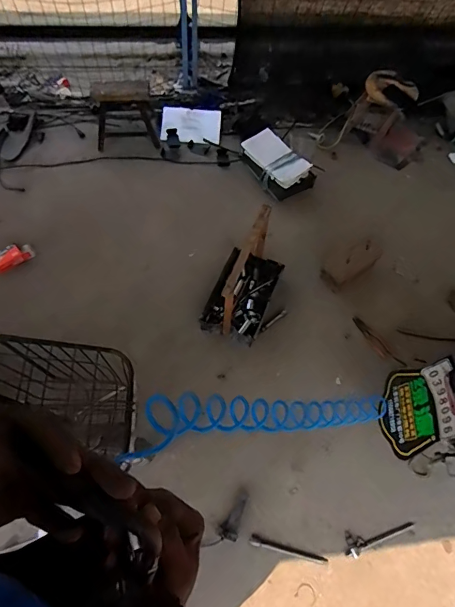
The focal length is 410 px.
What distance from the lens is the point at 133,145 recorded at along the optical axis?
1958 mm

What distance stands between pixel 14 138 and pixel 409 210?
1.921 metres

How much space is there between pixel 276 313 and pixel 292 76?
1.267 meters

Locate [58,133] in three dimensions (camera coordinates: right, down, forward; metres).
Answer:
(-0.834, -0.836, 2.031)

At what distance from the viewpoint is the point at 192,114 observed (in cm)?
204.2

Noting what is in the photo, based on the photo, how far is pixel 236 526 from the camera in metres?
1.237

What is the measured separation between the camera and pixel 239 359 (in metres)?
1.472

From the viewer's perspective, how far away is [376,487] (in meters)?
1.283

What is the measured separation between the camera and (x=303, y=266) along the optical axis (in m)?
1.604

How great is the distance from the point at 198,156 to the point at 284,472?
4.721 ft

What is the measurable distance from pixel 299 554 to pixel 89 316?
3.772ft

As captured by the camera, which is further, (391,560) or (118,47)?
(118,47)

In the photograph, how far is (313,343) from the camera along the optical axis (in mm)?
1520

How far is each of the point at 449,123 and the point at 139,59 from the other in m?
1.597

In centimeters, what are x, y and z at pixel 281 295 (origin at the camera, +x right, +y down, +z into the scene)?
(20.4, -3.1, 157.1)

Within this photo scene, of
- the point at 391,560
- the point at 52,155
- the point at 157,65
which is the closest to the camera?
the point at 391,560

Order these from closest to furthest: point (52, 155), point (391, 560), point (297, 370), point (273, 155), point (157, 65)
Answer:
point (391, 560) < point (297, 370) < point (273, 155) < point (52, 155) < point (157, 65)

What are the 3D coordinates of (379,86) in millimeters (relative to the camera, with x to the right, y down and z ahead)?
(656, -935, 1778)

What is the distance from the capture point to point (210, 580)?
1.174 metres

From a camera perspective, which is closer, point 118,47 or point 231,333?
point 231,333

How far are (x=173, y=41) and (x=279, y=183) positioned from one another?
3.565 ft

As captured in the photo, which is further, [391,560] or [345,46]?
[345,46]

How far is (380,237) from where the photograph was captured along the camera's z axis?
6.192ft
